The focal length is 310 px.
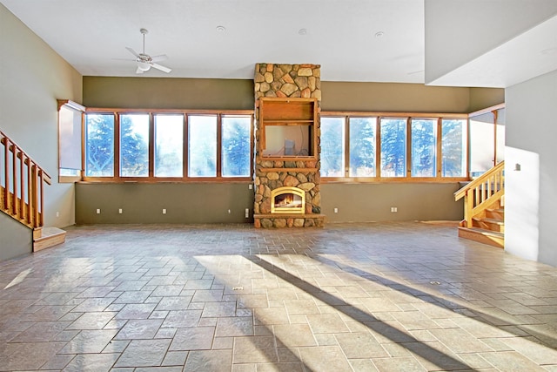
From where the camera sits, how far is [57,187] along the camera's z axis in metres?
6.91

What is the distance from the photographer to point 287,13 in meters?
5.21

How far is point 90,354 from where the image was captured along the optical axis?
1926 mm

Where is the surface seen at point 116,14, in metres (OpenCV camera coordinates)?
(-2.75, -2.91, 5.19)

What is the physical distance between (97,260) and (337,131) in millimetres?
6261

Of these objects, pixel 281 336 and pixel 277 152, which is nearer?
pixel 281 336

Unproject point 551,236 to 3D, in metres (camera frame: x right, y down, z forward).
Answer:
(3.51, 0.65, 3.93)

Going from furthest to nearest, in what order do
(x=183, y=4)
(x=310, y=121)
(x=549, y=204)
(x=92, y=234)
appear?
(x=310, y=121) → (x=92, y=234) → (x=183, y=4) → (x=549, y=204)

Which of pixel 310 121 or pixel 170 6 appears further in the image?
pixel 310 121

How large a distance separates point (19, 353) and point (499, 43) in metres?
4.60

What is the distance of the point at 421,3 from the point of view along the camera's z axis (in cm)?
481

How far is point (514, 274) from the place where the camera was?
3.57 metres

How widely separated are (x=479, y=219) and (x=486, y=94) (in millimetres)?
4040

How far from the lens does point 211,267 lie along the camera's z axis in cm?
387

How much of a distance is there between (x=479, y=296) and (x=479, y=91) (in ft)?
24.2

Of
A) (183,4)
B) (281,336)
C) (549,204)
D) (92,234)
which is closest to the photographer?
(281,336)

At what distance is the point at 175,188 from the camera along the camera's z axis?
7.93 meters

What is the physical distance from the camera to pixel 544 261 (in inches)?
158

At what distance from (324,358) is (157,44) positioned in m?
6.53

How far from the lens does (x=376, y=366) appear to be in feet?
5.92

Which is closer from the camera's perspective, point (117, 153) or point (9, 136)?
point (9, 136)

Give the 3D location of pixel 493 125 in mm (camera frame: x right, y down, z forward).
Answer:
(5405, -1513, 7707)

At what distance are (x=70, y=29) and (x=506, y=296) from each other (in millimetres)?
7734
